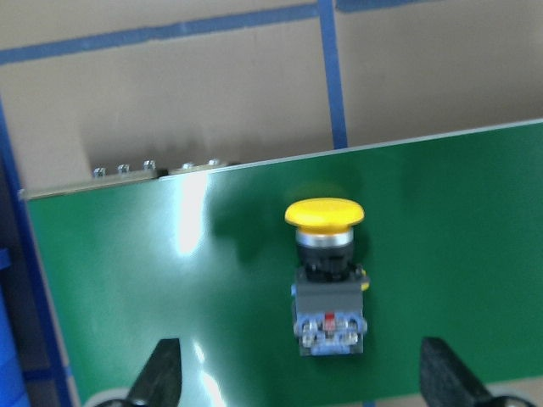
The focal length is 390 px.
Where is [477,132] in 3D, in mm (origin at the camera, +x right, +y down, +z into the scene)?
(111, -40, 214)

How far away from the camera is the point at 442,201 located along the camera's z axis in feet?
0.725

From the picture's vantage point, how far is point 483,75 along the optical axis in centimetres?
27.5

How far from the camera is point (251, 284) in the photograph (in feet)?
0.751

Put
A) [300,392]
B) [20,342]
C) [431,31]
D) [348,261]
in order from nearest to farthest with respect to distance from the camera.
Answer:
[348,261]
[300,392]
[431,31]
[20,342]

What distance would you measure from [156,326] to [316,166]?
13.2cm

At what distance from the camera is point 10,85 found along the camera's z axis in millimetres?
278

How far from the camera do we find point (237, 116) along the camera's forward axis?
0.920ft

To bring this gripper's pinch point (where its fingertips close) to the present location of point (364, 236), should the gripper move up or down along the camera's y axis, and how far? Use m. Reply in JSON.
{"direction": "up", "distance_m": 0.039}

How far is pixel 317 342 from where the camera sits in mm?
217

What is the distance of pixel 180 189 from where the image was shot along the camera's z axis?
0.220 m

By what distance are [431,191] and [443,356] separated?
0.369 ft

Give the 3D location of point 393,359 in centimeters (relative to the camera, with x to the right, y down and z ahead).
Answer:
(7.1, 9.2, 23.4)

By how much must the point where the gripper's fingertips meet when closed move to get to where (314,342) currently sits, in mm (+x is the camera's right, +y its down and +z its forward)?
(10, 19, 56)

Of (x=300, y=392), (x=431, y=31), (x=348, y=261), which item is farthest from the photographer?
(x=431, y=31)

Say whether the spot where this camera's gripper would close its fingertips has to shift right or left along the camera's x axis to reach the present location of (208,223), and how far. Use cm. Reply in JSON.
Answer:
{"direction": "left", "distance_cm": 5.0}

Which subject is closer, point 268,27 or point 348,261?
point 348,261

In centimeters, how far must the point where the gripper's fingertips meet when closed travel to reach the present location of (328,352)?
7.1

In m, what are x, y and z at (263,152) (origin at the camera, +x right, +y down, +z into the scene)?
(-0.007, -0.038, 0.283)

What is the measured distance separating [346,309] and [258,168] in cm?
9.0

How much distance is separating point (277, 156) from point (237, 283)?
0.100 m

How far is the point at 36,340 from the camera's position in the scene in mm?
306

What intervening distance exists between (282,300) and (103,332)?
107 millimetres

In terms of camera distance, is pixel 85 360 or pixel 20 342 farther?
pixel 20 342

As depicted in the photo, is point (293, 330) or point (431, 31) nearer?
point (293, 330)

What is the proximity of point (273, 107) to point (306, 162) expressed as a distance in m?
0.079

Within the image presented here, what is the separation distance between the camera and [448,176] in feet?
0.717
